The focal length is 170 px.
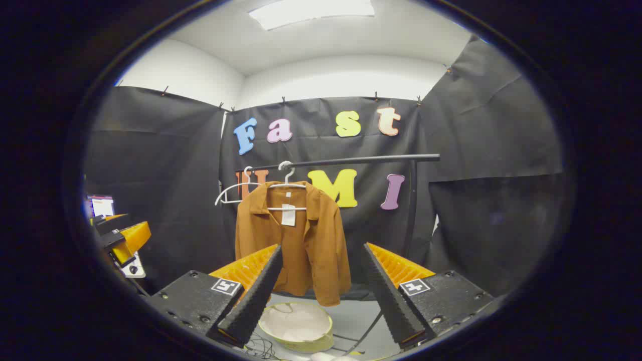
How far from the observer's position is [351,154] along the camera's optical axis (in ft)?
3.735

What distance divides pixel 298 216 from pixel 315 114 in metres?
0.986

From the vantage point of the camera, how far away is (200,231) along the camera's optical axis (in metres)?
0.927

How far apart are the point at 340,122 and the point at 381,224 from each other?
0.931 meters

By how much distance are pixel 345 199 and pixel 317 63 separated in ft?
6.496

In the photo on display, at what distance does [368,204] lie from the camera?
3.534ft

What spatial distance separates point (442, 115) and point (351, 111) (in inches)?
28.24

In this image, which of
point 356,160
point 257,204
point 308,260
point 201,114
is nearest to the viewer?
point 356,160

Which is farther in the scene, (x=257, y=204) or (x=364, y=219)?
(x=364, y=219)

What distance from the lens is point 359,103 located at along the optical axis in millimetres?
1160

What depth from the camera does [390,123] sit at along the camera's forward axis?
3.600 ft

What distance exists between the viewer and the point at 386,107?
1.125 metres

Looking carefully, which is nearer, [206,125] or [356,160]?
[356,160]

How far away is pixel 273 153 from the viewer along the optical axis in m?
1.201

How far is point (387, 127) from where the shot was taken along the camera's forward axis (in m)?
1.100

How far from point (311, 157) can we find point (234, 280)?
112.8 centimetres

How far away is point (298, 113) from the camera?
1.212 meters

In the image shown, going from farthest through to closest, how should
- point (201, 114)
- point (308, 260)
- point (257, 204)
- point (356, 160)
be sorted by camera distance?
point (201, 114) > point (308, 260) > point (257, 204) > point (356, 160)

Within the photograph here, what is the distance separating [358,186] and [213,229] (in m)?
1.219

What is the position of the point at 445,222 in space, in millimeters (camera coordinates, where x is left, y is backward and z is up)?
(-834, -826, -291)

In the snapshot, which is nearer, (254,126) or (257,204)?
(257,204)

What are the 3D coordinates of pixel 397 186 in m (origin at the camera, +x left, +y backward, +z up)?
(-0.529, -1.042, -0.018)

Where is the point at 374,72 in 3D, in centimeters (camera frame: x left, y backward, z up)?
(-60.0, -135.5, 147.8)
